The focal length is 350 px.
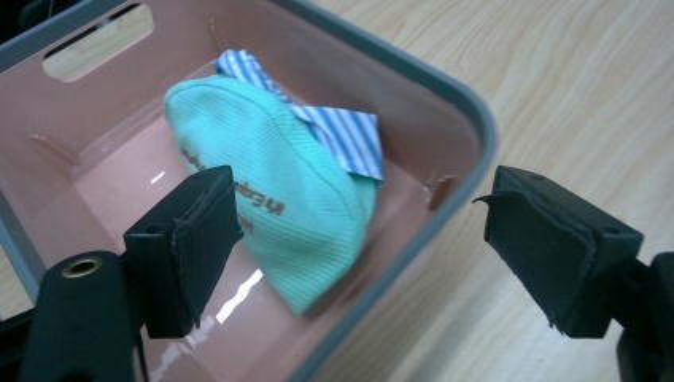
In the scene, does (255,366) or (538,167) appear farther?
(538,167)

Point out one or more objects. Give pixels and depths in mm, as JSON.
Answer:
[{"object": "mint-green cloth", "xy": [271, 191], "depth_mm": 192}, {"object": "blue-and-white striped cloth", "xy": [337, 132], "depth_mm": 222}]

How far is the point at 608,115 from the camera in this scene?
0.26 m

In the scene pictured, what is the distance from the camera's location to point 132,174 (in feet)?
0.88

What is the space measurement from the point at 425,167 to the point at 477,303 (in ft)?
0.29

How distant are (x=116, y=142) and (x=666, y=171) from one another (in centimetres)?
40.5

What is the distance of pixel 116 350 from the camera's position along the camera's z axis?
0.05 meters

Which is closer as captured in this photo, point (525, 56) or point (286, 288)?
point (286, 288)

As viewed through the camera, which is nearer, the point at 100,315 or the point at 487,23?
the point at 100,315

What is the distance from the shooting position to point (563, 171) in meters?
0.23

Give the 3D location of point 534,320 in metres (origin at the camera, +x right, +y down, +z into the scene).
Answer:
(0.112, 0.073, 0.192)

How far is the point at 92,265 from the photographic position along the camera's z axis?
2.68 inches

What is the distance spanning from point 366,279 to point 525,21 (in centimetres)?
27.8

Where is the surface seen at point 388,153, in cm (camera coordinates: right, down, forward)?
(3.8, -2.6, 24.5)

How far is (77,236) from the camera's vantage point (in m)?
0.21

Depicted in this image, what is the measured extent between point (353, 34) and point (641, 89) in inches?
9.32

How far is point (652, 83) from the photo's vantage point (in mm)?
266

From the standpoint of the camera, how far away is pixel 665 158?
23.4 centimetres
